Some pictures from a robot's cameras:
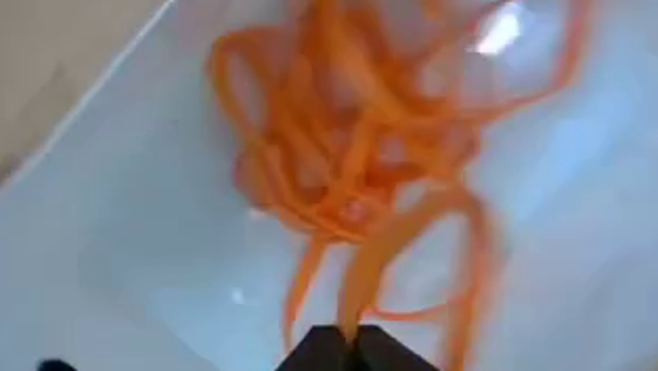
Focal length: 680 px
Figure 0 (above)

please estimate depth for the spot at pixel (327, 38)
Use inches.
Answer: 8.4
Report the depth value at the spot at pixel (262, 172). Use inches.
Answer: 8.8
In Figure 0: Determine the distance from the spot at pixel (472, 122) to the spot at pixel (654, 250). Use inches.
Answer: 3.2
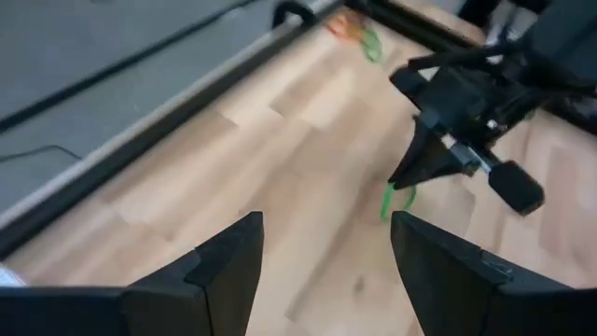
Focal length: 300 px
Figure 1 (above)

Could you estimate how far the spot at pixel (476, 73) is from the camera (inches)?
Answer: 10.8
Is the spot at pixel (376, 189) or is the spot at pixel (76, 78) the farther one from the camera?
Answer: spot at pixel (76, 78)
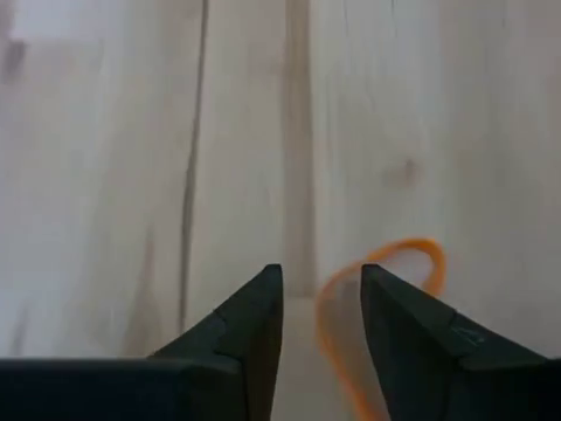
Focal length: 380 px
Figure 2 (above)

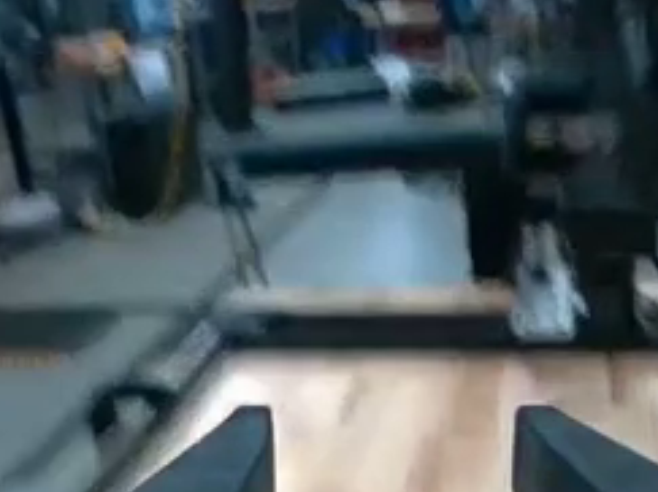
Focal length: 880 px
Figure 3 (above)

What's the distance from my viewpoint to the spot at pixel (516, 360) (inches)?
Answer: 31.2
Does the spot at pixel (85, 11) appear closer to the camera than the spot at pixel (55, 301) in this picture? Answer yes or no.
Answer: No.
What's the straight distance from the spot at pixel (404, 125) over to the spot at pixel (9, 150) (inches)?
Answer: 163.7
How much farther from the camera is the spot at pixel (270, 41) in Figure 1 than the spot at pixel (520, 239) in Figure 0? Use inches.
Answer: 9.9
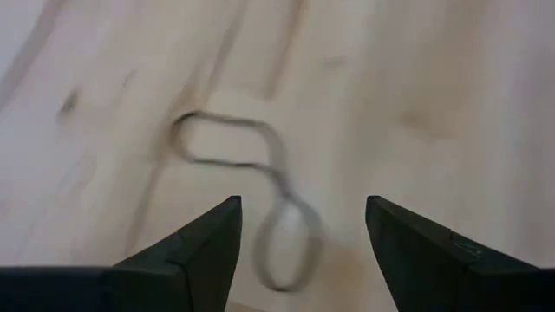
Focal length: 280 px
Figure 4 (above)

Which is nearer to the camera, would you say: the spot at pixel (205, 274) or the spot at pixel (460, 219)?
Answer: spot at pixel (205, 274)
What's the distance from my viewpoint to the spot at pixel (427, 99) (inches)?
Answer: 8.2
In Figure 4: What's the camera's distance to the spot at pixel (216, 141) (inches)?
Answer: 7.4
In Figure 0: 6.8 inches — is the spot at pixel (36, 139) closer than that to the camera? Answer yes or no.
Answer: No.
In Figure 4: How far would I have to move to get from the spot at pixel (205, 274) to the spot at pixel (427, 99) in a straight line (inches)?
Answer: 8.0
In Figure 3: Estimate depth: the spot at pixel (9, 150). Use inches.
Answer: 191.9
